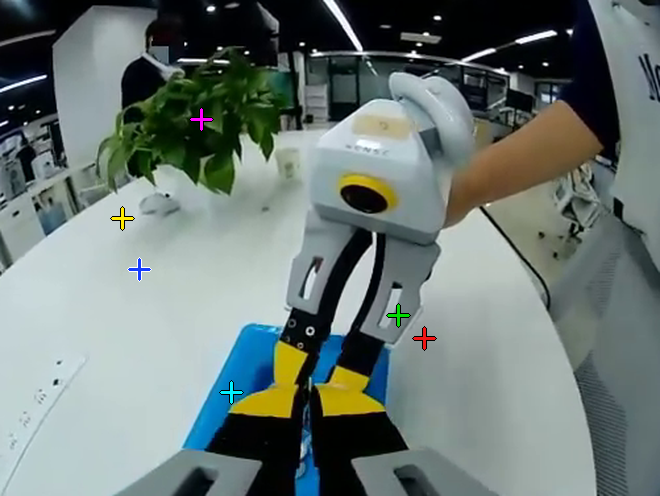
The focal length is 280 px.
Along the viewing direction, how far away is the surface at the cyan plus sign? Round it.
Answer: About 18 centimeters from the camera.
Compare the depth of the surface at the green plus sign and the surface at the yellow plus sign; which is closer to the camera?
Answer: Closer: the surface at the green plus sign
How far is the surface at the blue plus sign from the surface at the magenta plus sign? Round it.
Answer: Straight line: 27 centimeters.
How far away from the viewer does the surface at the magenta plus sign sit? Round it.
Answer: Roughly 37 centimeters.
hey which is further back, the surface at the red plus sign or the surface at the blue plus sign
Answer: I think the surface at the blue plus sign.
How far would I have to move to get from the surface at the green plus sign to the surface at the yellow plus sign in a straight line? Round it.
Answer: My estimate is 72 centimeters.
